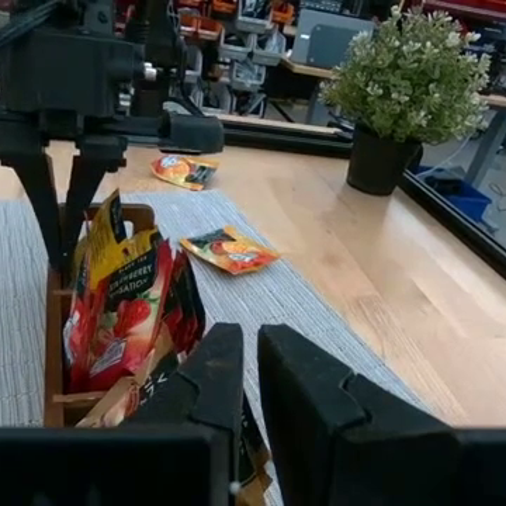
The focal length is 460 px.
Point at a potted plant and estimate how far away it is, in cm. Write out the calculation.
Position in the image: (406, 85)
Edges: (358, 35), (436, 142)
Apparent size = √((436 - 358)² + (142 - 35)²) = 132 px
Physical size ≈ 15.6 cm
Distance from the camera = focal length · physical size / apparent size = 460 · 15.6 / 132 = 54.4 cm
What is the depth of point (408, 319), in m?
0.38
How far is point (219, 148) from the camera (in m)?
0.27
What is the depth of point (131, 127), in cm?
26.0
